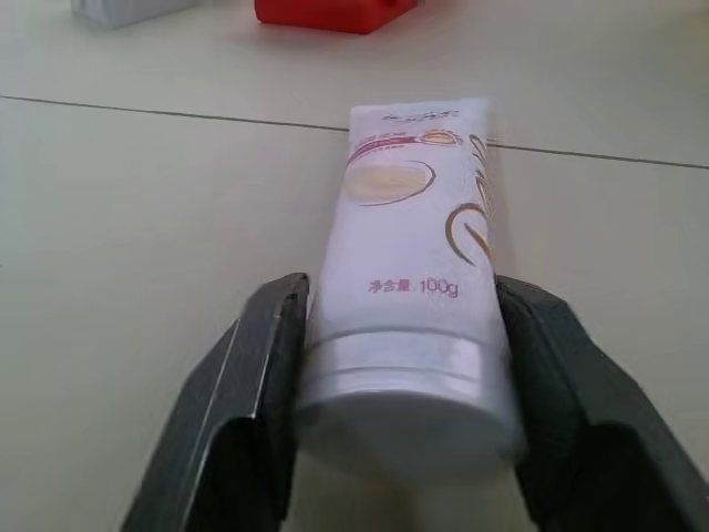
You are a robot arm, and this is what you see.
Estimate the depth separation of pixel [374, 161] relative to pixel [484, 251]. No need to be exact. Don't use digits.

Four centimetres.

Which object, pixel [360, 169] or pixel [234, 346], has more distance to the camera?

Pixel [360, 169].

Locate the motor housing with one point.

Not in the image.

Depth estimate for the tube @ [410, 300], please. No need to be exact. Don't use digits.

Eight centimetres.

